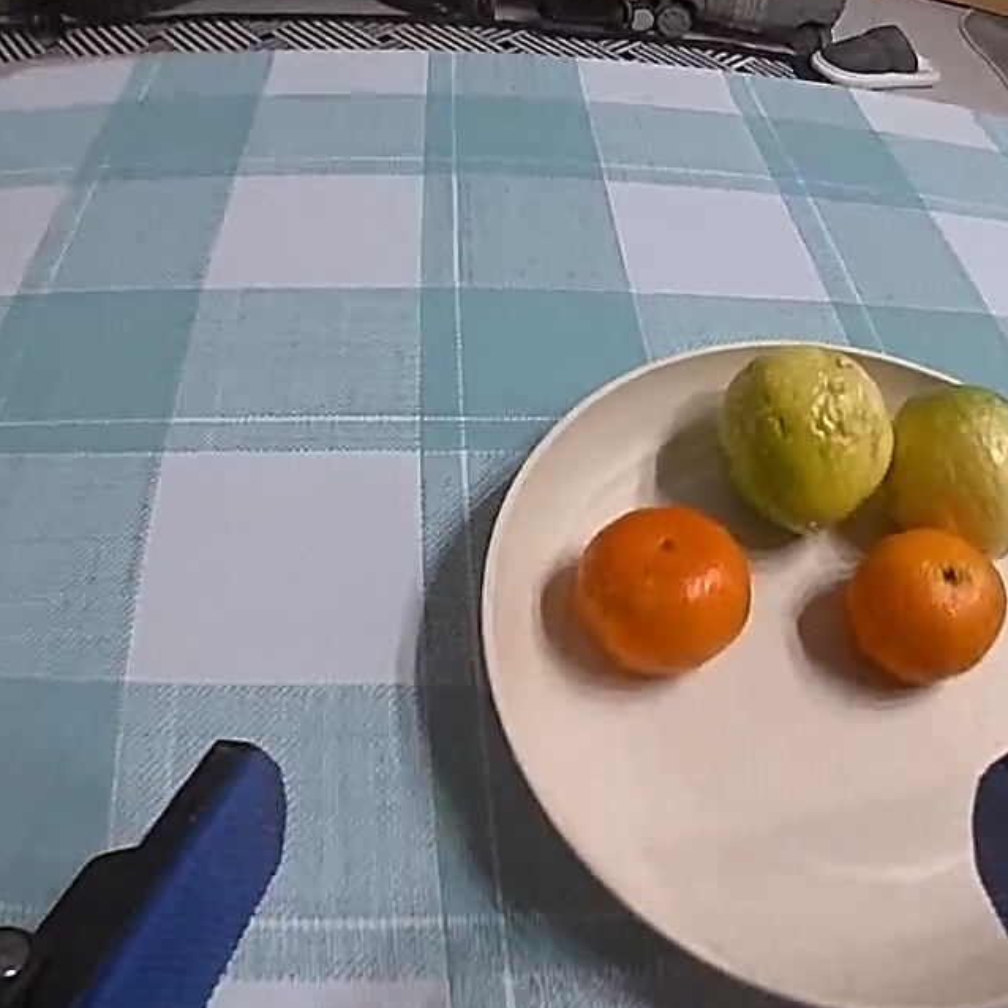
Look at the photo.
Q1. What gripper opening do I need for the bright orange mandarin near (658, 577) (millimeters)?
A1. About 43 millimeters, judging by the image.

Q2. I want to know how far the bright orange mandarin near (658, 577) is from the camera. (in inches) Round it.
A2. Close to 9 inches.

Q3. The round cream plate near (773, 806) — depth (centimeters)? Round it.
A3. Approximately 23 centimeters.

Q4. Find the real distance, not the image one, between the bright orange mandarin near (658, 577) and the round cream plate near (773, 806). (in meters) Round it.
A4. The distance is about 0.06 meters.

